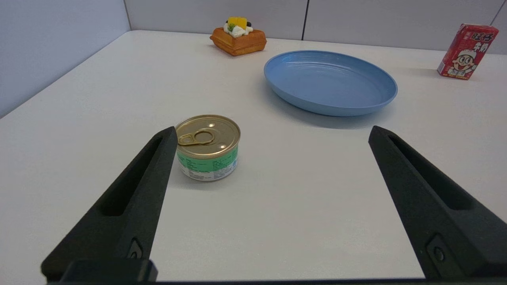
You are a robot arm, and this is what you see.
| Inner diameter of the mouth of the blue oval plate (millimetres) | 186 millimeters |
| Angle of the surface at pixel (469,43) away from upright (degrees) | 4 deg |
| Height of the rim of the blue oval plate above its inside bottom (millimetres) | 23 millimeters |
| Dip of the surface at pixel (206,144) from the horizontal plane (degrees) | 1 deg |
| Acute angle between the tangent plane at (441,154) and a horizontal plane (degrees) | 0 deg |
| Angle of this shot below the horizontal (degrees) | 39 deg |
